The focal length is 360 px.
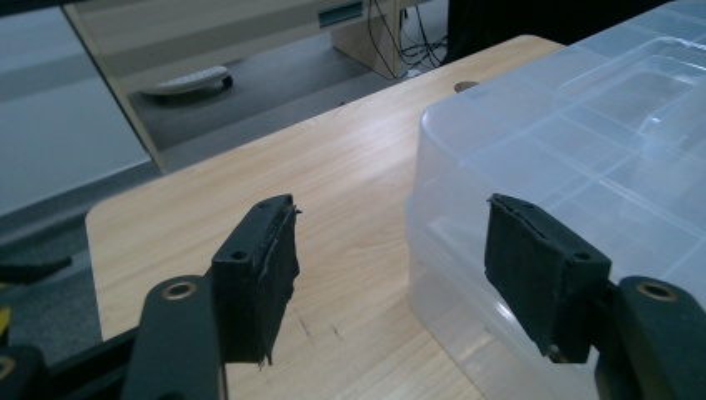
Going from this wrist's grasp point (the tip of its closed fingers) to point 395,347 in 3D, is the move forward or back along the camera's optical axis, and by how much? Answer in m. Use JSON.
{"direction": "forward", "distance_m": 0.175}

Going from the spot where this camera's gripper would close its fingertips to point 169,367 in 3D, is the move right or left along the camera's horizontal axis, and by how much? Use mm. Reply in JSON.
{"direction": "left", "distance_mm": 35}

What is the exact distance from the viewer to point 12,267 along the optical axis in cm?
103.7

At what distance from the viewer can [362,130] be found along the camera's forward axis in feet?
1.66

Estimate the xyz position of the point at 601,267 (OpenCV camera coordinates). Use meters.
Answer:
(0.046, 0.013, 0.067)

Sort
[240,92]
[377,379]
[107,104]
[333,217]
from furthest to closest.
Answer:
[240,92] > [107,104] > [333,217] > [377,379]

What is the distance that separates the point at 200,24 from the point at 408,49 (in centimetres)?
109.0

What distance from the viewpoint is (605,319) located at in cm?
6.6

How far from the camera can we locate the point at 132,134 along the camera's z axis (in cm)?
130.2

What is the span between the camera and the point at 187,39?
1.25 m

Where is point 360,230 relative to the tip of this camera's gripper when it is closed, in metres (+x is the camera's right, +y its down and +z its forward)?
(-0.003, 0.025, 0.264)

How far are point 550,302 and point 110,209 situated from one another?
18.86 inches

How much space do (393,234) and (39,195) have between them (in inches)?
56.29

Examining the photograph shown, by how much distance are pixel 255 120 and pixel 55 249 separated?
2.908 feet

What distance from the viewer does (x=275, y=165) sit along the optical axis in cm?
46.1

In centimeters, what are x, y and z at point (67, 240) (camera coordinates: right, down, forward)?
(-95.6, 13.9, 119.6)

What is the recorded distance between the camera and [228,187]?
17.20 inches

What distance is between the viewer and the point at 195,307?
0.06 meters

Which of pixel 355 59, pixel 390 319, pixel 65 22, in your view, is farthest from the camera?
pixel 355 59

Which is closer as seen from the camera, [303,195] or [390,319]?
[390,319]

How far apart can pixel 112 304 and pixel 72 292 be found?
95.8 centimetres

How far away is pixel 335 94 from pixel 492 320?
1.70 m

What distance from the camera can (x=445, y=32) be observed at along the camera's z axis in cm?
203.6

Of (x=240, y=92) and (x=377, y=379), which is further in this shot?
(x=240, y=92)

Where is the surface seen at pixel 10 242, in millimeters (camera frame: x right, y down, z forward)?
(-1148, 145, 1201)

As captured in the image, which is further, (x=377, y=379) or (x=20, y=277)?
(x=20, y=277)

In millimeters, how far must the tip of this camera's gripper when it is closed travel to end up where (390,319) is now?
216
